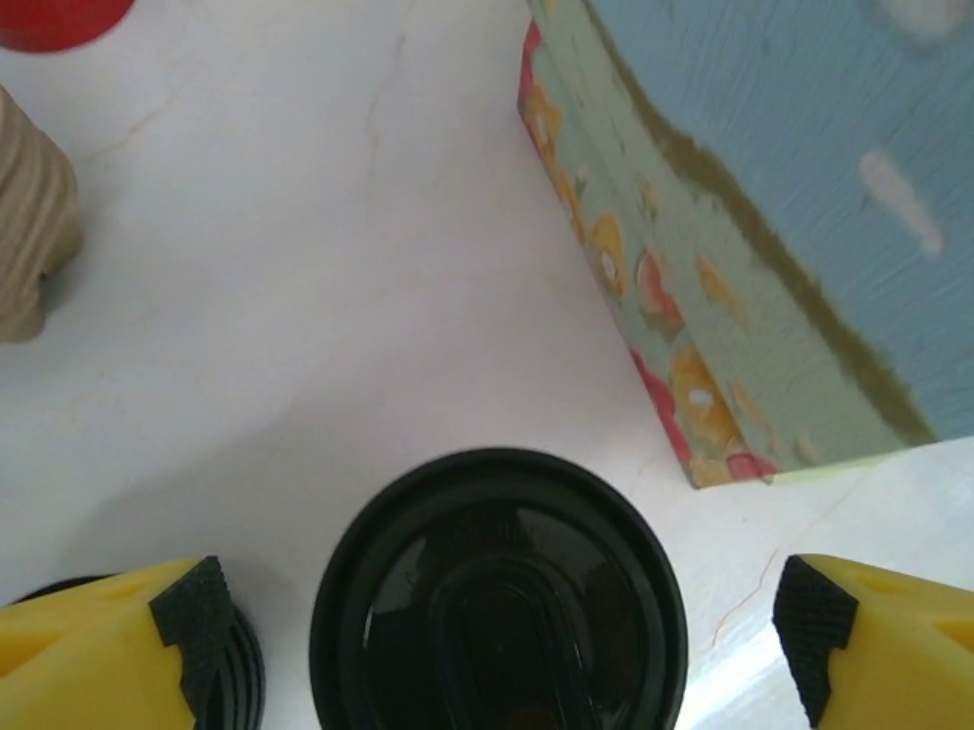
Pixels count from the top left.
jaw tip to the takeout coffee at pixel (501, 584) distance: 4cm
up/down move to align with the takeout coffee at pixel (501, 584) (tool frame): down 3cm
